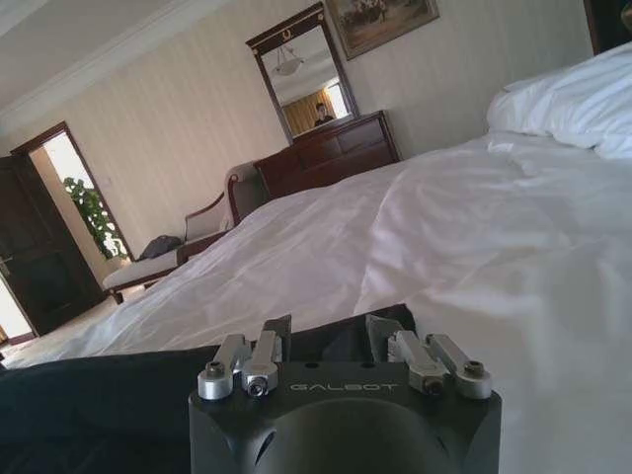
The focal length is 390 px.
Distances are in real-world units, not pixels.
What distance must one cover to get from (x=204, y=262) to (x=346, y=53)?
283.5 centimetres

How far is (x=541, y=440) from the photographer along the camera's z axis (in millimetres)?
212

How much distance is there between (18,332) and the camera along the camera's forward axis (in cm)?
424.2

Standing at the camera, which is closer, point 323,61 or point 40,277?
point 323,61

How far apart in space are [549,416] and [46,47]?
440.3 centimetres

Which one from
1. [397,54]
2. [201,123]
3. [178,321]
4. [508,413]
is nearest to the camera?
[508,413]

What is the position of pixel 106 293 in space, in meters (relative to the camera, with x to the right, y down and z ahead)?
(-2.647, 0.687, 4.942)

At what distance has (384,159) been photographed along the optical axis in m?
3.037

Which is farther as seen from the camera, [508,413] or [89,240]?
[89,240]

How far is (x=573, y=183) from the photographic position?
1.773 feet

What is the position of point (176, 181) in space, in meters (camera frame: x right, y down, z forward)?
(-1.437, -0.628, 4.086)

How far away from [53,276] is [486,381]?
5.329 metres

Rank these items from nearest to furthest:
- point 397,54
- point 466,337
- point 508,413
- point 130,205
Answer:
1. point 508,413
2. point 466,337
3. point 397,54
4. point 130,205

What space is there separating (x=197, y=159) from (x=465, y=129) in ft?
8.407

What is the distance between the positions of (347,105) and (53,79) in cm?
311.9

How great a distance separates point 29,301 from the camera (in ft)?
13.705

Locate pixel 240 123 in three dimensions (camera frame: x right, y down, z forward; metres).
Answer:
(-0.689, -1.125, 3.721)

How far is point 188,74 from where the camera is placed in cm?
370.0

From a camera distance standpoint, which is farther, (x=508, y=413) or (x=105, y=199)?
(x=105, y=199)

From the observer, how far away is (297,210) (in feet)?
4.064

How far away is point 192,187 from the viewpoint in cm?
405.9

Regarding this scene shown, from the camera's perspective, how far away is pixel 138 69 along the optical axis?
3.804 meters

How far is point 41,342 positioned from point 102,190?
5.628ft
